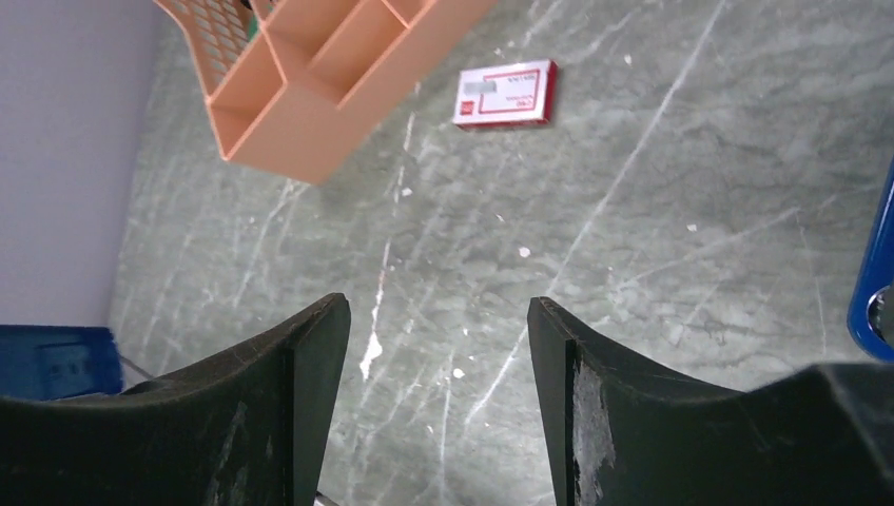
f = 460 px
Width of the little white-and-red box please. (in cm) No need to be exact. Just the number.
4

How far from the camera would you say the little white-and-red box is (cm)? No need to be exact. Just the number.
30

